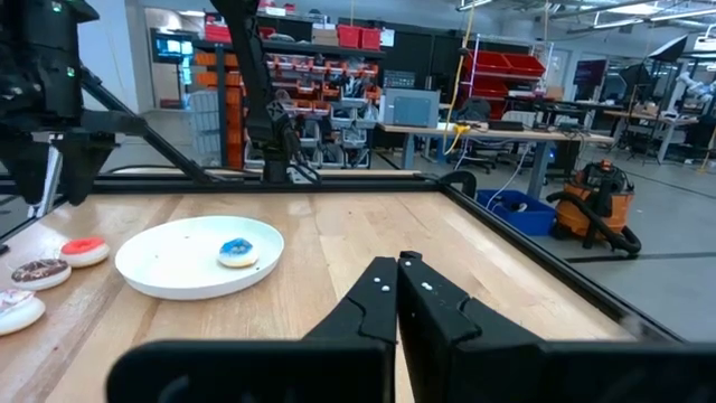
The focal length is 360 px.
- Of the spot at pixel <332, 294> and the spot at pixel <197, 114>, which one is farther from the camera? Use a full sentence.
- Of the spot at pixel <197, 114> and the spot at pixel <332, 294>, the more remote from the camera is the spot at pixel <197, 114>.
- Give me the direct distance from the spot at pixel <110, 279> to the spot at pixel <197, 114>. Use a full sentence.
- A string stretched from the spot at pixel <110, 279> to the spot at pixel <197, 114> would measure 2.61 m.
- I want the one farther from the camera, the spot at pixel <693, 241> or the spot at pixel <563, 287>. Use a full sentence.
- Checking the spot at pixel <693, 241> against the spot at pixel <563, 287>, the farther from the camera turns out to be the spot at pixel <693, 241>.
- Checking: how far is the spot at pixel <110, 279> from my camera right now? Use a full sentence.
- The z-distance from the camera to the spot at pixel <110, 279> is 0.41 m.
